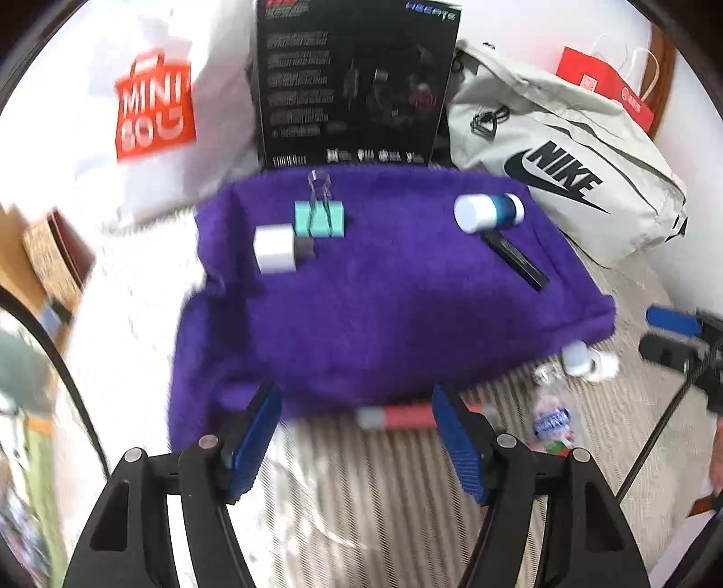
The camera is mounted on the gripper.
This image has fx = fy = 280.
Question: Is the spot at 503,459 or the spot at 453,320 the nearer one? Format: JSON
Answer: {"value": "spot at 503,459"}

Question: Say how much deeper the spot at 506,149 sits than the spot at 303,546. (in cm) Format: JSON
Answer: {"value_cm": 14.1}

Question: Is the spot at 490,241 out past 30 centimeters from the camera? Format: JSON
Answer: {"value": false}

